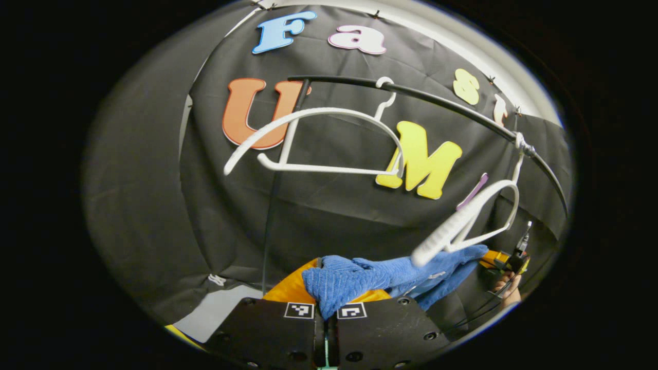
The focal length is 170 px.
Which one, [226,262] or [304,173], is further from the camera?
[226,262]

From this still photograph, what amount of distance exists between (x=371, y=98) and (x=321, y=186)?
393mm

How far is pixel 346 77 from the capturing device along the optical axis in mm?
220

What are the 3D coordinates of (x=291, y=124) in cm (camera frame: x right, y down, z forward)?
(-3.7, -7.2, 15.1)

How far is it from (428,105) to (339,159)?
0.442 metres

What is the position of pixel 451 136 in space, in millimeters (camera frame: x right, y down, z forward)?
(503, -235, 504)

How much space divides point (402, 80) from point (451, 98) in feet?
0.808

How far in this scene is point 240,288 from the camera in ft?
2.793

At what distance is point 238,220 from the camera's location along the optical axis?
0.652 metres

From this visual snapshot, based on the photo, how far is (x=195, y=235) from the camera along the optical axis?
599 mm

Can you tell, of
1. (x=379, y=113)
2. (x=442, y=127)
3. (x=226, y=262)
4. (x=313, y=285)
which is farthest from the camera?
(x=226, y=262)

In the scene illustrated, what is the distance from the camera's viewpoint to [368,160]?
0.544 m

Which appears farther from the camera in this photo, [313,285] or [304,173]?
[304,173]

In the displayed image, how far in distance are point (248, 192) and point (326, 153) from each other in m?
0.343

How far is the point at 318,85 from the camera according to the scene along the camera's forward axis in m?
0.447

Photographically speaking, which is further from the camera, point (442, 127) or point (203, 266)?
point (203, 266)

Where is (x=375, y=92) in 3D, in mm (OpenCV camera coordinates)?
(162, -369, 460)

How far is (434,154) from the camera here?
52.9 centimetres

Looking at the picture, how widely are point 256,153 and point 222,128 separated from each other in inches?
7.42

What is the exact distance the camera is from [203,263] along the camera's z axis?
0.660 m

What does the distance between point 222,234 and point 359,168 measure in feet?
2.506

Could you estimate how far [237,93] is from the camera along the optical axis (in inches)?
16.88

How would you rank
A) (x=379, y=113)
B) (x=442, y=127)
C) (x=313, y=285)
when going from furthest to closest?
(x=442, y=127) → (x=379, y=113) → (x=313, y=285)
